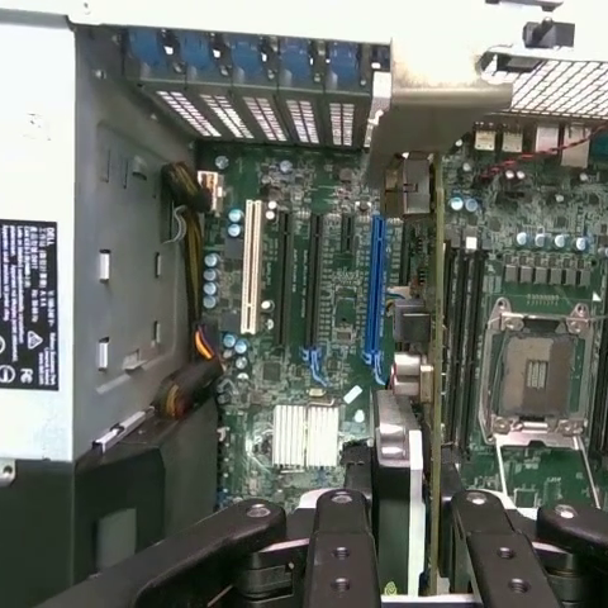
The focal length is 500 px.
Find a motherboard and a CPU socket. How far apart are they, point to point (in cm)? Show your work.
Motherboard: pixel (312, 272), depth ~ 32.4 cm
CPU socket: pixel (535, 374), depth ~ 34.5 cm
Difference in the image plane ~ 16.7 cm
Depth difference = 34.5 - 32.4 = 2.1 cm
Total distance = sqrt(difference in the image plane**2 + depth difference**2) = sqrt(16.7**2 + 2.1**2) = 16.8 cm
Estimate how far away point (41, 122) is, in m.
0.182
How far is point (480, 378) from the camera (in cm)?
34.4
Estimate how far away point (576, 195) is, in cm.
33.7
